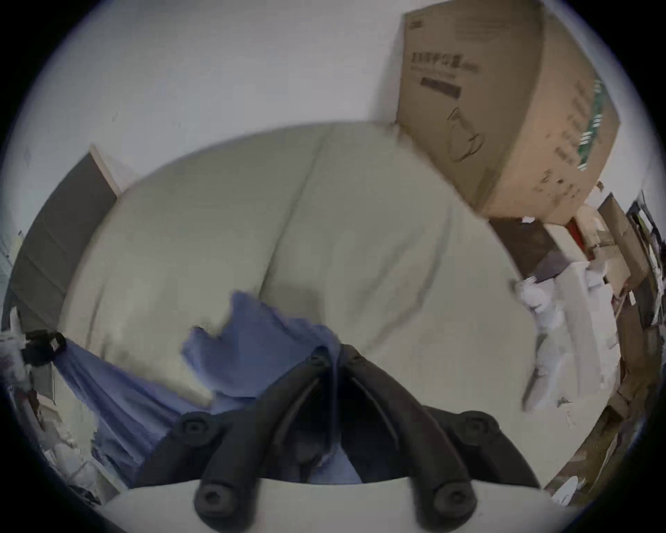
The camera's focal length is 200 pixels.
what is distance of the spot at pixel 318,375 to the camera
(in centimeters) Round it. 8 cm
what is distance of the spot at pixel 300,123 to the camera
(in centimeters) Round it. 64 cm
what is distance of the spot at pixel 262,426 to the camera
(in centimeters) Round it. 5 cm
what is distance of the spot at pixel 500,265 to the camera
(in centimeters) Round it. 27 cm
